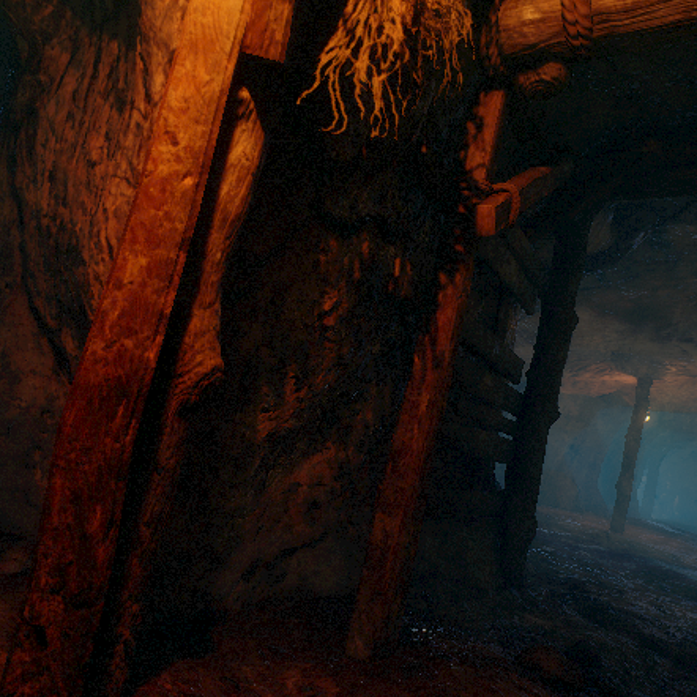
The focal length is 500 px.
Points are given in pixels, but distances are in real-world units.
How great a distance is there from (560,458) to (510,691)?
21.6 m

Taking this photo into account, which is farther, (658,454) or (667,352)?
(658,454)

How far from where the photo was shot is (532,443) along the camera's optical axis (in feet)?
16.7

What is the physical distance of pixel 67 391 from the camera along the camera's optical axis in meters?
3.58

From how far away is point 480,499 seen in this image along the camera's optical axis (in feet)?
14.8

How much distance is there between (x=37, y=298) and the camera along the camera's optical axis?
3960 mm

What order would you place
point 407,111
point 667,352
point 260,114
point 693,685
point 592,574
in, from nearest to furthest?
point 260,114 < point 407,111 < point 693,685 < point 592,574 < point 667,352

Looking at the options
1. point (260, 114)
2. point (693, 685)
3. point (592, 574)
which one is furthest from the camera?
point (592, 574)

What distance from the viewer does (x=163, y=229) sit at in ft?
5.62

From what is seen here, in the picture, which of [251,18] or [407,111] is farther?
[407,111]

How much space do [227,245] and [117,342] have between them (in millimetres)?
600

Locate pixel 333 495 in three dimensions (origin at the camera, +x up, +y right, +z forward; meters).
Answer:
(-1.15, -0.12, 3.83)

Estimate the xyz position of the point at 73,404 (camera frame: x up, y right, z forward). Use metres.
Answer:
(-0.18, -0.89, 1.58)

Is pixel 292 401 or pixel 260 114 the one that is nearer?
pixel 260 114

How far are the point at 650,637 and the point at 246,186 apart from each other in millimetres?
5212

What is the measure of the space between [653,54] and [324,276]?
313cm

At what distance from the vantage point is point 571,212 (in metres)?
4.84

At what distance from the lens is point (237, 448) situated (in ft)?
9.89

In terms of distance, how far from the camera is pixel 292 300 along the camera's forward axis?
2.89 metres

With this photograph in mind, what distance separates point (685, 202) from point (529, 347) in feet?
26.1

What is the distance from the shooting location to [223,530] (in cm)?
307

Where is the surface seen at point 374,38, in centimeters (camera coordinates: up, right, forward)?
(125, 10, 217)

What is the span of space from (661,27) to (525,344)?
1204 cm
